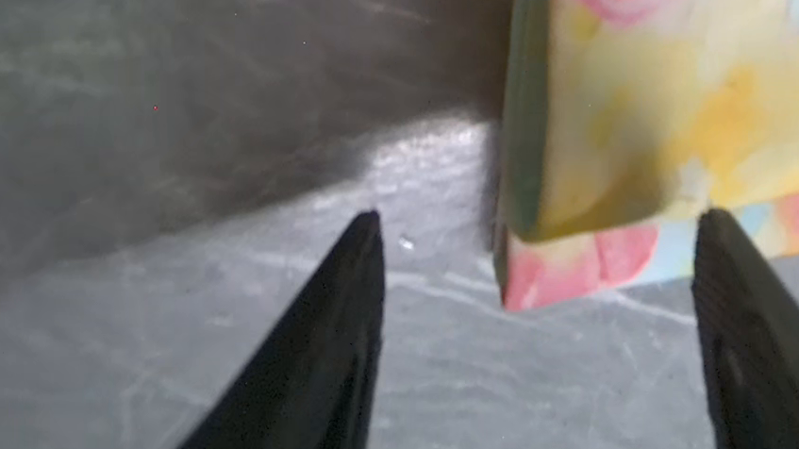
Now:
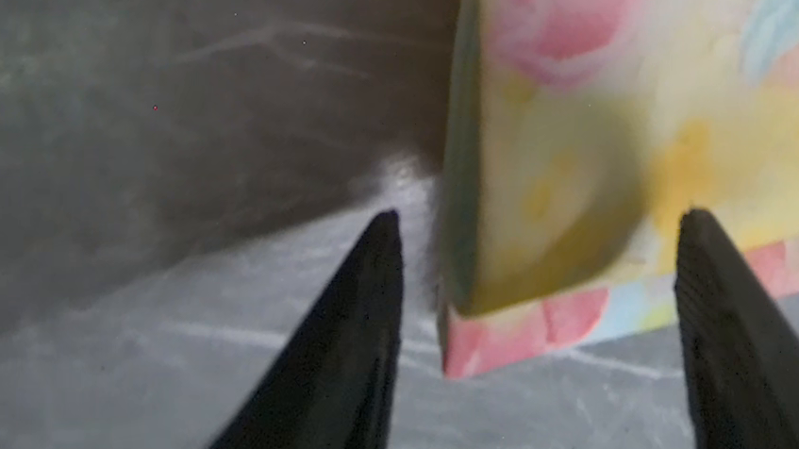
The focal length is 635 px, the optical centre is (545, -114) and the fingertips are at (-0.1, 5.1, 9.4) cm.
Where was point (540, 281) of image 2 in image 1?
[599, 212]
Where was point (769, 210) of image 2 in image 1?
out of view
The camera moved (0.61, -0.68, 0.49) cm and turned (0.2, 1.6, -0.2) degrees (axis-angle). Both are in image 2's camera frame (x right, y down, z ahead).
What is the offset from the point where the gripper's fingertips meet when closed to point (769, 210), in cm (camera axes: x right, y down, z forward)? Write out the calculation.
In image 1: out of view, so can't triangulate
Depth by eye ≈ 11.8 cm
Right of the camera ≈ 4.2 cm
Down from the camera ≈ 5.7 cm
Offset = (right, down, depth) - fingertips = (4.2, 5.7, 11.8) - (-0.1, 5.1, 9.4) = (4.3, 0.6, 2.4) cm
Between the fingers? no
